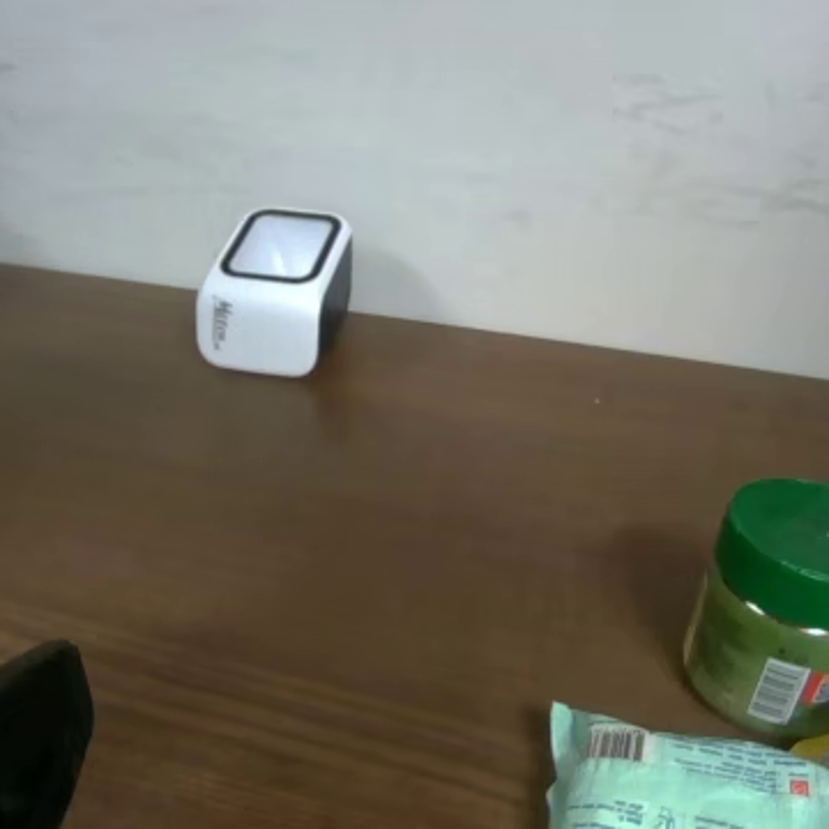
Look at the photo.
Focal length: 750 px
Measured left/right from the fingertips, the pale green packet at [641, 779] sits 0.056 m right.
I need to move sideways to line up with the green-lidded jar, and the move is 0.118 m right.
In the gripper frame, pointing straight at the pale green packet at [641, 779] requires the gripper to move down.
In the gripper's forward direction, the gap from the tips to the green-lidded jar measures 0.137 m.
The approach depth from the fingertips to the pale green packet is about 0.091 m.
